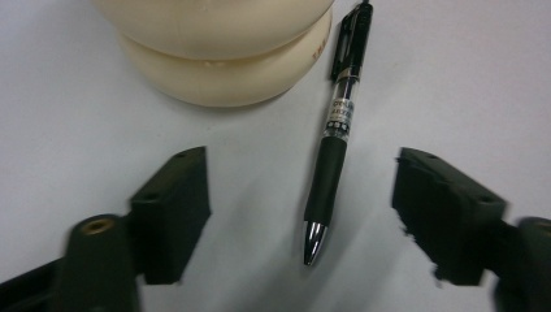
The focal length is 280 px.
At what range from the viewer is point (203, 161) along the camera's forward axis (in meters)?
0.09

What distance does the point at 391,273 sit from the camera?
11.5cm

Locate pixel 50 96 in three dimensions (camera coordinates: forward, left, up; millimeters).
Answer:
(137, 110, 29)

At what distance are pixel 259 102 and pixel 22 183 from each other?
0.11 metres

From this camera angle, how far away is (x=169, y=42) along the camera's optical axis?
0.305 feet

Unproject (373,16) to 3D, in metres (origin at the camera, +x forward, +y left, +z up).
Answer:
(0.165, -0.058, 0.083)

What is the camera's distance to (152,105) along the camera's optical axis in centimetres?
13.8

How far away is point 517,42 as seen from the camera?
164 millimetres

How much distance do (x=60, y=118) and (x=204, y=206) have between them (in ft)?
0.31

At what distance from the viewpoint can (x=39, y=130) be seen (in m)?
0.13

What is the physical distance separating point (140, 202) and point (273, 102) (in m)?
0.09

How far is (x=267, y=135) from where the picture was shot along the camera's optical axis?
0.442 ft

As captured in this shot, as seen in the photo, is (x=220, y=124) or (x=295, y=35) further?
(x=220, y=124)

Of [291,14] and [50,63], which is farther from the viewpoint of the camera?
[50,63]

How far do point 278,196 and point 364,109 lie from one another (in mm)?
63

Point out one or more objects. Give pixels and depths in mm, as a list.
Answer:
- black pen (334, 130): 127 mm
- holder (222, 44): 93 mm

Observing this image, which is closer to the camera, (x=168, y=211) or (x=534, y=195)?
(x=168, y=211)

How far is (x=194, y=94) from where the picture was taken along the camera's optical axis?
0.12 m
